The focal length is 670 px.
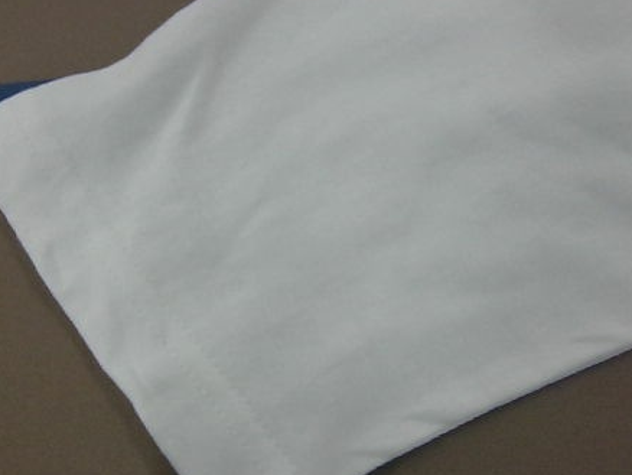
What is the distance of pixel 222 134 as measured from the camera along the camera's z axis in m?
0.182

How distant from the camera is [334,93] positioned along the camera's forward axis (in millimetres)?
190

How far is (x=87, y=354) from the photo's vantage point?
0.167 meters

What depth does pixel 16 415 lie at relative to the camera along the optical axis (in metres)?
0.161

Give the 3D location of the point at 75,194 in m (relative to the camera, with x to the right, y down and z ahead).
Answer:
(-0.063, -0.011, 0.173)

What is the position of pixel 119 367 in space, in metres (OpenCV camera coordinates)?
(-0.049, 0.032, 0.166)

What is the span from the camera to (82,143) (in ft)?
0.576

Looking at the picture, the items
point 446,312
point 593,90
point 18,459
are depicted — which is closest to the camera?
point 18,459

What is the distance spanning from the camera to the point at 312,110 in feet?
0.616

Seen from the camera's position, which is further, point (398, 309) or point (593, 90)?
point (593, 90)

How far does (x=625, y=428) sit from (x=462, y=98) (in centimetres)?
9.9

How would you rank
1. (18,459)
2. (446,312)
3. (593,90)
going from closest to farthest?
(18,459) < (446,312) < (593,90)

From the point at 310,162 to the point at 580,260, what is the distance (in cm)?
7.9

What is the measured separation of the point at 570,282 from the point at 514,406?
37 mm

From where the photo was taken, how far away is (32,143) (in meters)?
0.173

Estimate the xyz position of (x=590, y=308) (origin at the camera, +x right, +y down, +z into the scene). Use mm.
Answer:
(74, 19, 188)

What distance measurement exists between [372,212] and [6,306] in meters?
0.099

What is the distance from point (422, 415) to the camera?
0.573ft

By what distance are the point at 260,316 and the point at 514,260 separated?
0.233 feet

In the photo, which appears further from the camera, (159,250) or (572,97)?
(572,97)

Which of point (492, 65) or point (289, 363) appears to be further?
point (492, 65)

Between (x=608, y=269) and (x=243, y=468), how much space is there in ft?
0.368

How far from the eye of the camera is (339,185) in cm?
18.4
